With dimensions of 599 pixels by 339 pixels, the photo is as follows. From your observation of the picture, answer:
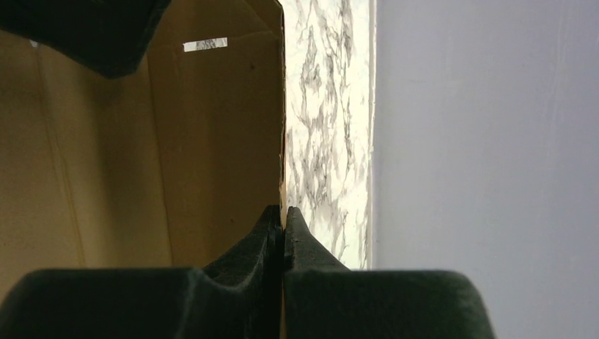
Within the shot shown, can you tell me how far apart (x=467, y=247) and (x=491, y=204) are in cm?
8.0

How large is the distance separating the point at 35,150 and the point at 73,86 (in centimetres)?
3.7

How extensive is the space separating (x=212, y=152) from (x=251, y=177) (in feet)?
0.090

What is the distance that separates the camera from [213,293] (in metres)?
0.040

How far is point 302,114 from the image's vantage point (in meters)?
0.346

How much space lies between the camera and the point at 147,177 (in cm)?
19.4

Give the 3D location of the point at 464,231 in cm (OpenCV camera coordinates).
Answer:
(25.6, 9.6, 49.2)

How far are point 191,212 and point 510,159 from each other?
435 mm

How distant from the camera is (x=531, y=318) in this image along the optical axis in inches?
18.25

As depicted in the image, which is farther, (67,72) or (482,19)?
(482,19)

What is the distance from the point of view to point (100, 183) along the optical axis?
176 mm

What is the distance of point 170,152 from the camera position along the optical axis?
0.620 feet

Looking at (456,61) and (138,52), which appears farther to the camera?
(456,61)

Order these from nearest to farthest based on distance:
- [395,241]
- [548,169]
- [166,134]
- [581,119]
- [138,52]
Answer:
[138,52] < [166,134] < [581,119] < [548,169] < [395,241]

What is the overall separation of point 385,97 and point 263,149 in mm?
409

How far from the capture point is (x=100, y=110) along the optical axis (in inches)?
6.74

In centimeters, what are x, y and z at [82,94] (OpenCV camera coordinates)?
(-11.4, -3.9, 16.4)

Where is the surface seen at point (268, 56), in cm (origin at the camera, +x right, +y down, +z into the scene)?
(-1.4, -5.2, 14.6)

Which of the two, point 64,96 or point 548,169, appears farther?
point 548,169

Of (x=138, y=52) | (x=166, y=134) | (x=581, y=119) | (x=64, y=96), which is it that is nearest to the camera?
(x=138, y=52)

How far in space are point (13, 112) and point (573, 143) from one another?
21.09 inches

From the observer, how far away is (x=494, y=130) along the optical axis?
0.441 metres

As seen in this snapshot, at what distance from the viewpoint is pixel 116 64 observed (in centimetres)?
10.7
